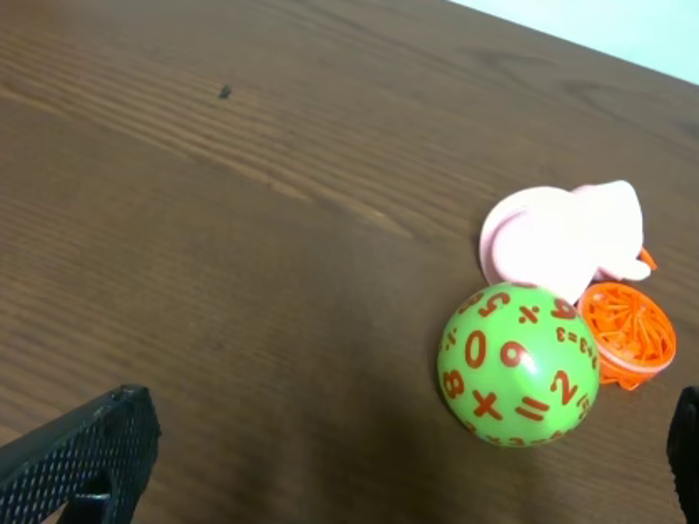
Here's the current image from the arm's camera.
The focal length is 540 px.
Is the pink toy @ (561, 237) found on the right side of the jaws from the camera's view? Yes
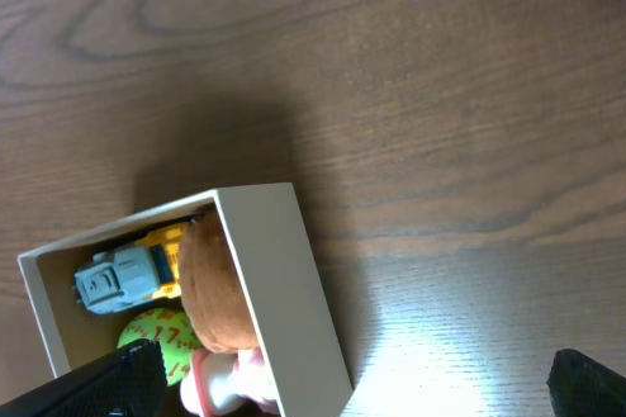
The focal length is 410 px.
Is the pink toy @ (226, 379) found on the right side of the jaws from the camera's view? No
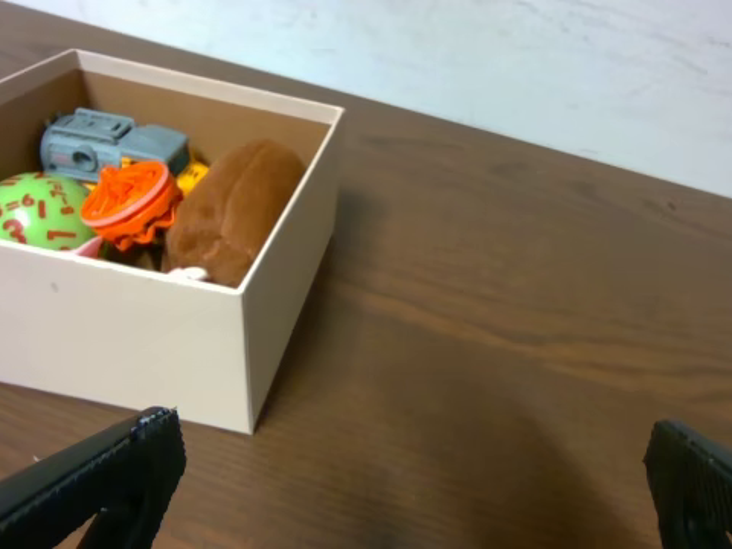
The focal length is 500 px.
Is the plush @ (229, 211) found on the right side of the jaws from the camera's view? No
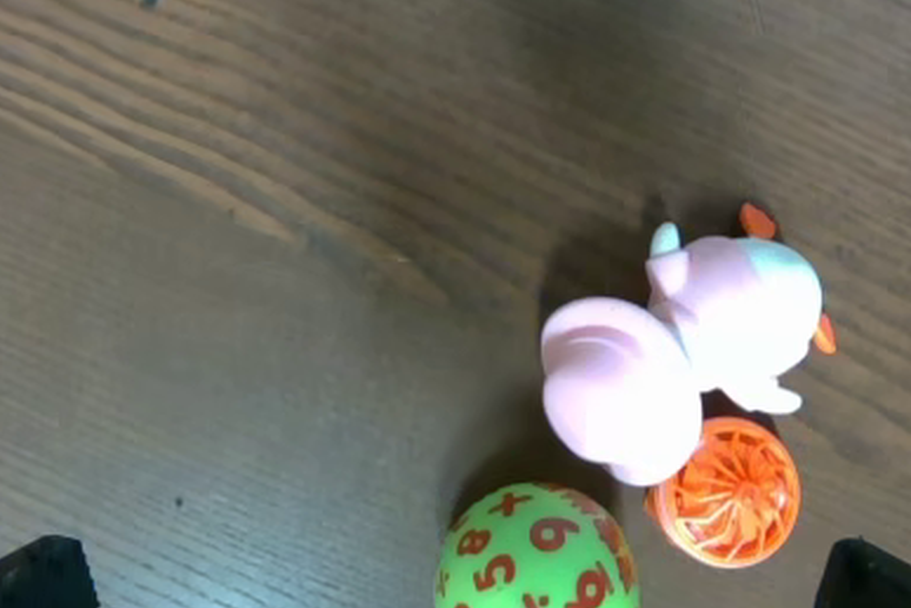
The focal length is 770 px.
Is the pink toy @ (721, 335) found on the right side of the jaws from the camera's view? Yes
